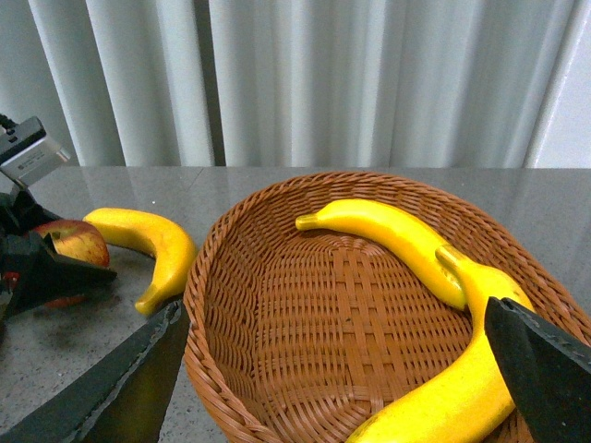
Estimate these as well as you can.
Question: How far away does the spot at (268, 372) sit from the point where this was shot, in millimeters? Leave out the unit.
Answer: 252

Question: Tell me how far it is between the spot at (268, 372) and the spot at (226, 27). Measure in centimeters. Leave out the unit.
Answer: 48.0

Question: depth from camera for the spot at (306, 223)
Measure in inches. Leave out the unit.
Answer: 15.4

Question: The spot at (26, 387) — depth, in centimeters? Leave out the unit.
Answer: 25.8

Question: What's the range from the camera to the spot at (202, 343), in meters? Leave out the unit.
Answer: 0.204

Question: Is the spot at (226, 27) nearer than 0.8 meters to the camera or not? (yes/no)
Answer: yes

